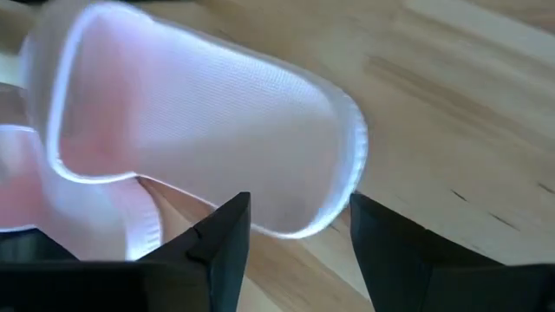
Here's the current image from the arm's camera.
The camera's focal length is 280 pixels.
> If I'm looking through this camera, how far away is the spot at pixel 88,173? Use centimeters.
16.9 centimetres or so.
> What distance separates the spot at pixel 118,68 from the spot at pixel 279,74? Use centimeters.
roughly 10.3 centimetres
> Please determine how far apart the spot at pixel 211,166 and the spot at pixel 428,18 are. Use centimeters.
It's about 12.6 centimetres.
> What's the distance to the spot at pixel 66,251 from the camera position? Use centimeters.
Roughly 21.6 centimetres from the viewpoint.
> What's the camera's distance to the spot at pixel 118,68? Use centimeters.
16.7 centimetres or so.
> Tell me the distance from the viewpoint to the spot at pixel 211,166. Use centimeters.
Roughly 15.7 centimetres.
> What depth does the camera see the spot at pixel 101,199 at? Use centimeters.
That's 19.0 centimetres.
